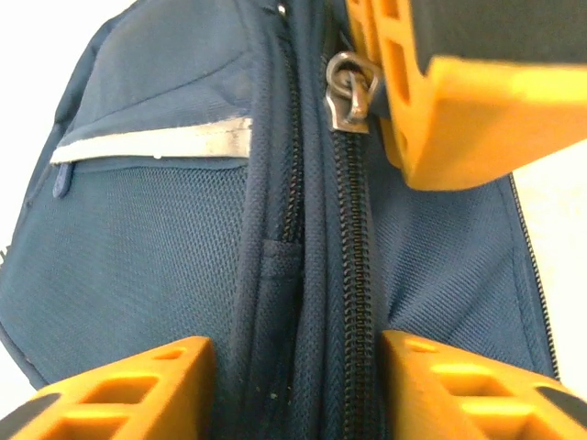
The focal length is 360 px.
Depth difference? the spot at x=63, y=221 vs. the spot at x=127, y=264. 4.1 centimeters
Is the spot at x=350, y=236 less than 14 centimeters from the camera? yep
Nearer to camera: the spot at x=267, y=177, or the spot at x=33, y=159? the spot at x=267, y=177
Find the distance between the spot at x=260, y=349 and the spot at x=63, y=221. 13.8 centimeters
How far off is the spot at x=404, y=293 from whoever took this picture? 10.5 centimeters
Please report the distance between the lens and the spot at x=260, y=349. 8.9 centimeters
